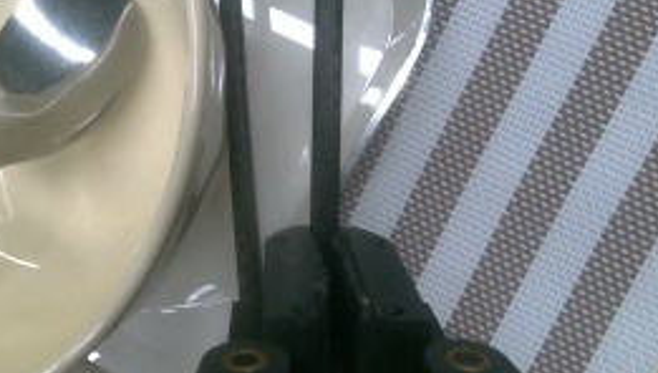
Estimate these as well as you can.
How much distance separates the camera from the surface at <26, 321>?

12.0 cm

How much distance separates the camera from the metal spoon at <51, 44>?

12.6 cm

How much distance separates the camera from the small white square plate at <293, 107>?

14.6 cm

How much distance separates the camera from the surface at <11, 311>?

12.3 cm

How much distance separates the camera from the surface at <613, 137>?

14.1 cm

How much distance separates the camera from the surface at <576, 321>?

14.0 cm

